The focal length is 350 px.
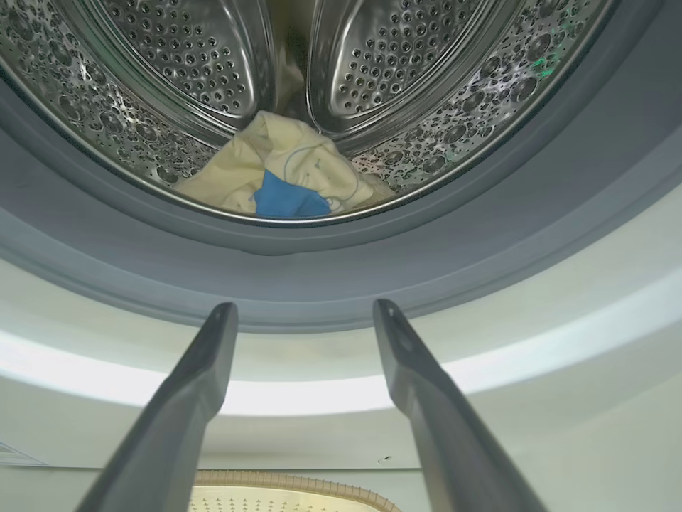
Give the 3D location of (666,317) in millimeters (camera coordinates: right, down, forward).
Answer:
(170, 32, 196)

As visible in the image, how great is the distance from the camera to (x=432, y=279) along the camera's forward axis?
0.177 m

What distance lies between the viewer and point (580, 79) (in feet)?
0.580

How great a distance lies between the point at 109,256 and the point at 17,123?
83mm

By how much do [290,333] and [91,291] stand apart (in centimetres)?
10.3

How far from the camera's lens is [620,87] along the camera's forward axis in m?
0.157

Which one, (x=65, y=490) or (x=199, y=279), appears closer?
(x=199, y=279)

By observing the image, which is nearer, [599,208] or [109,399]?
[599,208]

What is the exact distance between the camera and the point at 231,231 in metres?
0.220

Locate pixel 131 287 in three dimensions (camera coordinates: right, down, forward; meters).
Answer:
(-0.104, 0.016, 0.163)

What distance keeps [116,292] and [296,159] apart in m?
0.155

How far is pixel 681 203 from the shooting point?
0.450ft

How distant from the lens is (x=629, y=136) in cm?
14.4

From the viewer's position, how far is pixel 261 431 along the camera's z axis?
0.833 ft

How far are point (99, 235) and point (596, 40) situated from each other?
260 millimetres

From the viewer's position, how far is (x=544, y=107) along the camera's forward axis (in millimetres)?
191
